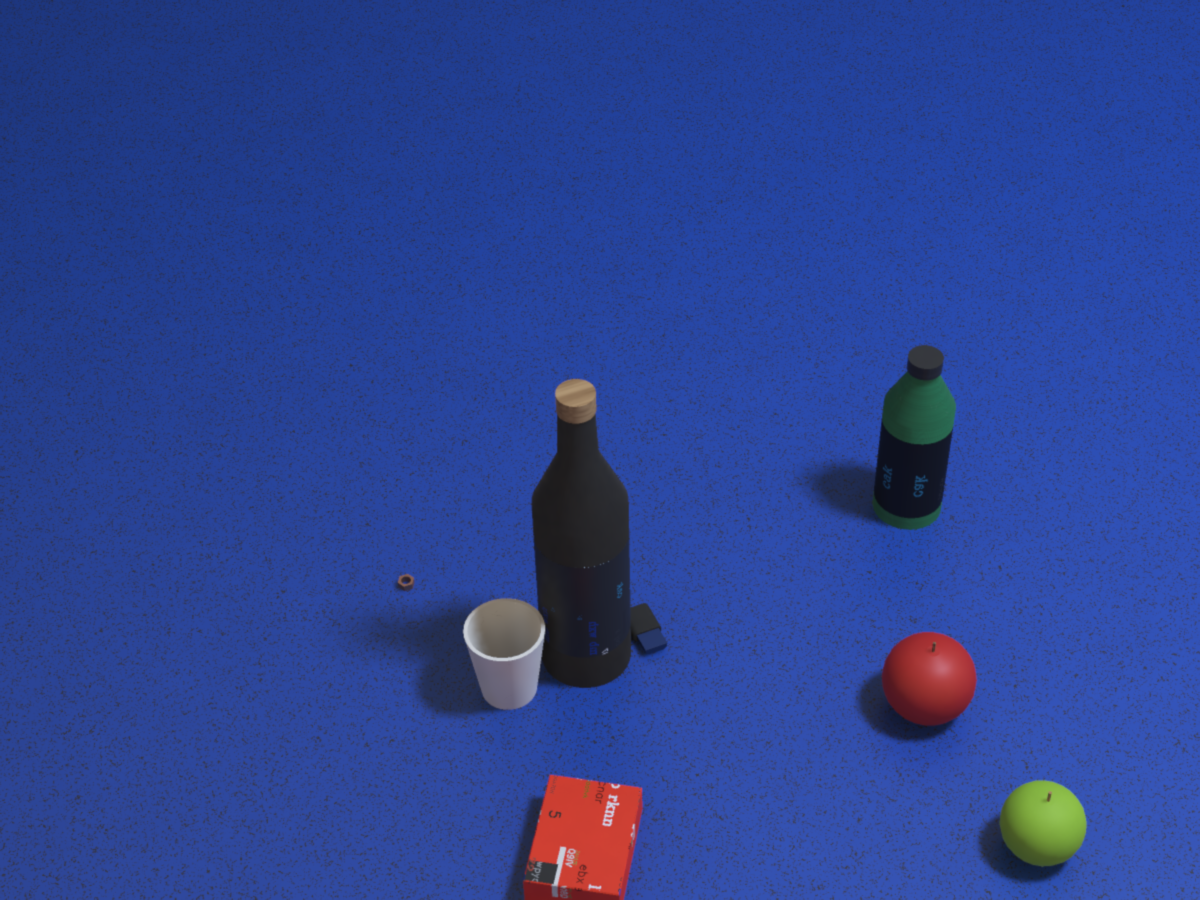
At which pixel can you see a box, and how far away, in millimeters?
(583, 841), 1484 millimeters

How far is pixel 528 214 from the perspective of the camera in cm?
208.0

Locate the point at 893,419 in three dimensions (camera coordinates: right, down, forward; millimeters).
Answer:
(250, -26, 1666)

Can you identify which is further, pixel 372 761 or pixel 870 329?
pixel 870 329

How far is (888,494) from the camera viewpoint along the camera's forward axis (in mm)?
1727

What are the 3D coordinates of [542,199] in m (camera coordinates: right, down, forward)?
(-0.062, -0.269, 2.098)

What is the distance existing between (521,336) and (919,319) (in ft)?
1.301

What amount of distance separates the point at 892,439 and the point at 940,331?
0.287 meters

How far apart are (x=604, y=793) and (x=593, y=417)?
0.975 feet

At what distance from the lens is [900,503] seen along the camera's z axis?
172.5 cm

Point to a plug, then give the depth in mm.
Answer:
[646, 629], 1655 mm

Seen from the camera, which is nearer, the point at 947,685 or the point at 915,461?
the point at 947,685

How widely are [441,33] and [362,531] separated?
2.653 feet

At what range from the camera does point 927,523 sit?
5.727 feet

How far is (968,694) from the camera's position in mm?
1558

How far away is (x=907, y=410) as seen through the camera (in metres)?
1.656

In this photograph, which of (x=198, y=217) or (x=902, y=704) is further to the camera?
(x=198, y=217)

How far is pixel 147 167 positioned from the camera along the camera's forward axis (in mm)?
2154

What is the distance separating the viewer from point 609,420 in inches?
72.98
